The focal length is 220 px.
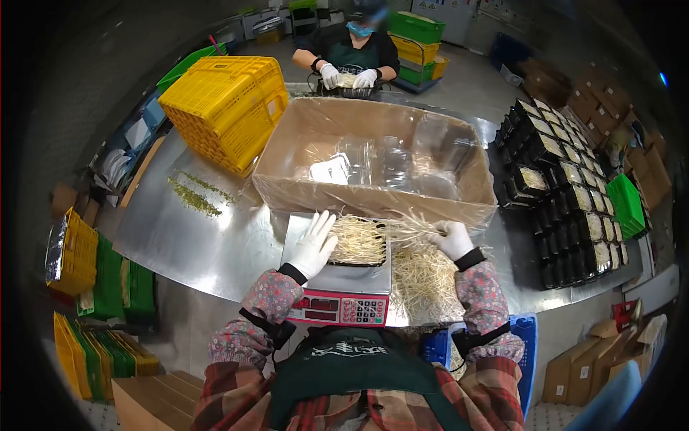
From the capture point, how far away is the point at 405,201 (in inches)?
22.94

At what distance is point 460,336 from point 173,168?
1322 millimetres

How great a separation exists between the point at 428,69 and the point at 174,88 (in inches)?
108.26

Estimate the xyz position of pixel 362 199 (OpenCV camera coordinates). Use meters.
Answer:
(0.026, -0.037, 0.599)

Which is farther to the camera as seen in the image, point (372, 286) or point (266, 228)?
point (266, 228)

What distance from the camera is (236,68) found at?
58.5cm

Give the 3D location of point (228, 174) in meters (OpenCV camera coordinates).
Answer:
(-0.538, -0.168, 0.838)

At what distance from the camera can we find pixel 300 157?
34.27 inches

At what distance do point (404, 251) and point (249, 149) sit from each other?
2.175 feet

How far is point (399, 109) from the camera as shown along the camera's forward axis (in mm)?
796

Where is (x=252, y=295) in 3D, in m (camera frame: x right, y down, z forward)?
(-0.195, 0.159, 0.376)

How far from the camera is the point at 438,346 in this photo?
0.57m

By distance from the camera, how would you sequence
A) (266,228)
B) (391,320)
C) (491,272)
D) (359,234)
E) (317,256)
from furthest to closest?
(266,228)
(391,320)
(359,234)
(317,256)
(491,272)

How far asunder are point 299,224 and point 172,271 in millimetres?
584

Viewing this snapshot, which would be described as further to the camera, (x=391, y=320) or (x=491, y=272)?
(x=391, y=320)

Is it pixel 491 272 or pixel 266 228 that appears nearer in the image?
pixel 491 272

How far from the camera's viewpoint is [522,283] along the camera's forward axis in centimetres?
64.9

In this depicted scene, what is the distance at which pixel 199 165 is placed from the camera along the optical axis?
856 mm

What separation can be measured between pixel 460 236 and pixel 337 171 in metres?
0.51

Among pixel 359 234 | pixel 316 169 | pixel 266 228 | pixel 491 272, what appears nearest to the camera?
pixel 491 272

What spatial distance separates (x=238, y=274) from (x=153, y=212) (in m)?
0.60

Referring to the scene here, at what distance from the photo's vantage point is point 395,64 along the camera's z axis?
965 mm

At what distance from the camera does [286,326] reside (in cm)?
40.7
